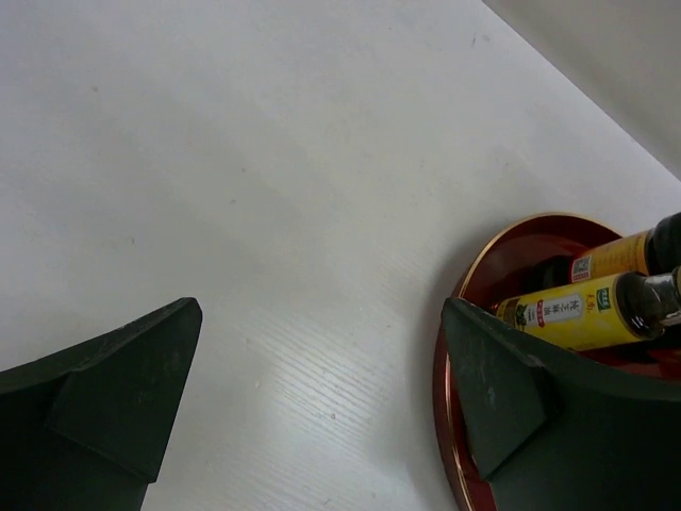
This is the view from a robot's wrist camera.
What's the lateral misalignment of the yellow-capped sauce bottle at (623,308) relative to the jaws in cm? Answer: 15.4 cm to the right, roughly.
Approach-axis distance from fingertips to the yellow-capped sauce bottle at (623,308), please. I need it in cm. Answer: That'd be 3.3 cm.
